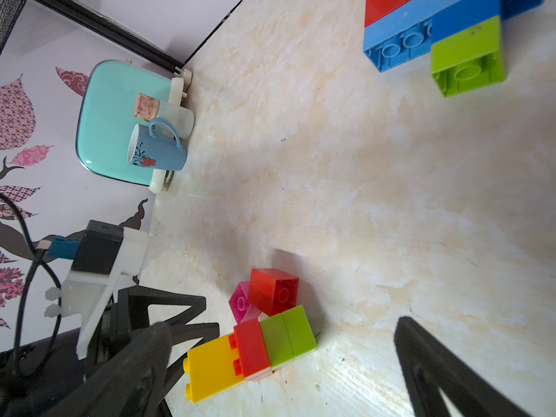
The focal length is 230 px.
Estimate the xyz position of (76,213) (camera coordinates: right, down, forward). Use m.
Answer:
(-0.530, 0.012, 0.626)

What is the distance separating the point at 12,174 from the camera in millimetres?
549

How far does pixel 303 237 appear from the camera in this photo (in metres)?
0.240

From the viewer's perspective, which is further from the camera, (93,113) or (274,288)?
(93,113)

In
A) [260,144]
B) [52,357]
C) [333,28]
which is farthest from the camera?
[260,144]

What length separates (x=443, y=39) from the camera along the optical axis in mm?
137

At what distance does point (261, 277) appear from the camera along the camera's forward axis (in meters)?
0.231

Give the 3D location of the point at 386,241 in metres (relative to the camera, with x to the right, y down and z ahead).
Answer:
(0.082, 0.023, 0.177)

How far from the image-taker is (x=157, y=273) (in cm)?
56.6

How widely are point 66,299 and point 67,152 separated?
59.4cm

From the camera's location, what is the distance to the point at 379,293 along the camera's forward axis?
17.5cm

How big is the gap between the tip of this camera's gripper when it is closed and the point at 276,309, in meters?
0.125

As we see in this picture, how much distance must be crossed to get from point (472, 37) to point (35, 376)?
1.193 ft

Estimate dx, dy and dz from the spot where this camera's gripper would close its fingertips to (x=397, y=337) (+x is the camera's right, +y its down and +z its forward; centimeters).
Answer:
(4.7, 0.2, 0.0)

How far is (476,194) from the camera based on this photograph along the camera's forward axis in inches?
5.50

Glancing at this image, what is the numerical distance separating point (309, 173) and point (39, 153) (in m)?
0.699

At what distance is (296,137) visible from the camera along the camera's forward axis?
269 millimetres

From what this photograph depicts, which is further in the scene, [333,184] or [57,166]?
[57,166]

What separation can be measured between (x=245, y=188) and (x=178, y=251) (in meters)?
0.245

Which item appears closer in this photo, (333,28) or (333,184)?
(333,184)

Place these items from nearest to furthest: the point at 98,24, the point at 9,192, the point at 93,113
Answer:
the point at 93,113 → the point at 9,192 → the point at 98,24

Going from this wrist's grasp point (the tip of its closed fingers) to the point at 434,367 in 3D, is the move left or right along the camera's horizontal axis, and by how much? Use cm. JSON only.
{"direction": "right", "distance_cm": 4.7}

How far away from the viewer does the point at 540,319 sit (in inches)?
4.52

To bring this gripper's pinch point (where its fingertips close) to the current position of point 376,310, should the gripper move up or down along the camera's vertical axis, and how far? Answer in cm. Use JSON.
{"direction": "down", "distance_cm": 2.3}

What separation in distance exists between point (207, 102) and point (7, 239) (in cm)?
54.8

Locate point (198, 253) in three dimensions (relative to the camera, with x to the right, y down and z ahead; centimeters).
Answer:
(-14.0, 7.4, 41.8)

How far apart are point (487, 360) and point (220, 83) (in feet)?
1.675
